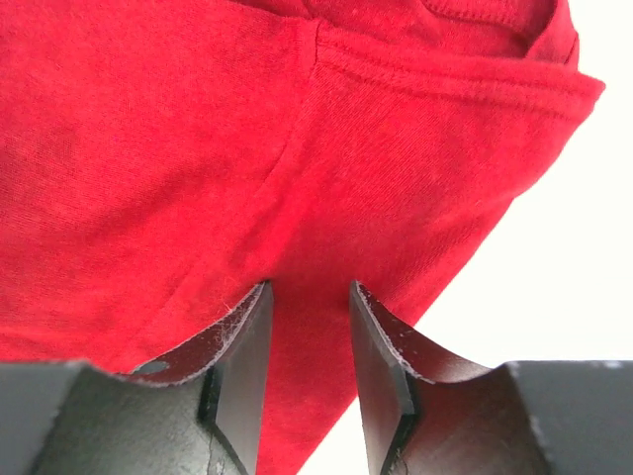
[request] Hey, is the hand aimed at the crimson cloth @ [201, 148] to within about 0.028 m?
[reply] no
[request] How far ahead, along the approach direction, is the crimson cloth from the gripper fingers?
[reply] 0.036 m
